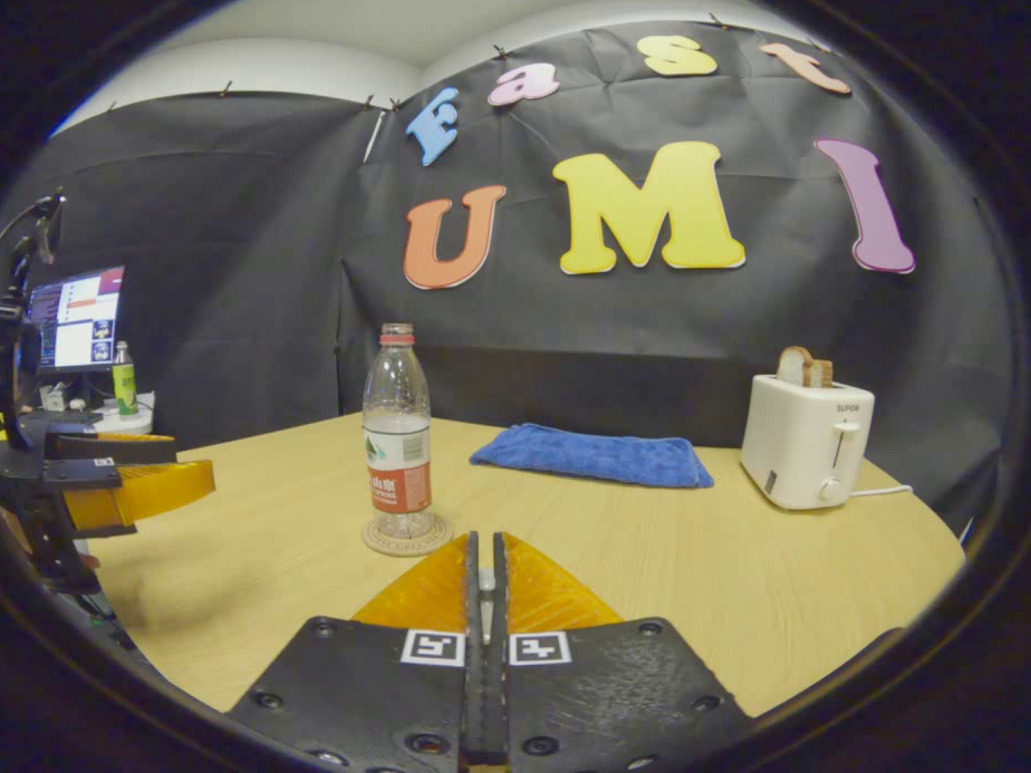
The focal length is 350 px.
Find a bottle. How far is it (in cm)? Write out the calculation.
Location: (396, 389)
Endpoints: (364, 433), (429, 430)
Apparent span = √((429 − 364)² + (433 − 430)²) = 65 px
True span ≈ 6.0 cm
Depth = focal length × true span / apparent span = 350 × 6.0 / 65 = 32.3 cm
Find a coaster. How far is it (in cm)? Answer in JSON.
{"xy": [392, 546], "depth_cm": 29.2}
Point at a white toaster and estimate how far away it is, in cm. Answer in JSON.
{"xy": [788, 406], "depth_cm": 31.1}
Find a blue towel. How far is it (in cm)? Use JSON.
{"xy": [649, 462], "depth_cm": 48.5}
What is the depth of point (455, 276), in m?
0.814
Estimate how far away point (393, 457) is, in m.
0.304
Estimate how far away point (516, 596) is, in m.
0.091
